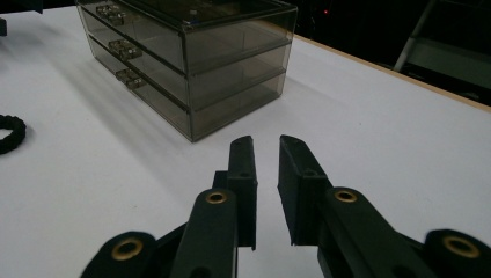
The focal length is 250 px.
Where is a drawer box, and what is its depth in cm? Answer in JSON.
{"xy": [191, 64], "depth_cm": 18.7}
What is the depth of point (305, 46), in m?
0.437
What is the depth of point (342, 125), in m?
0.276
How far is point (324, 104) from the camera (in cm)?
30.5
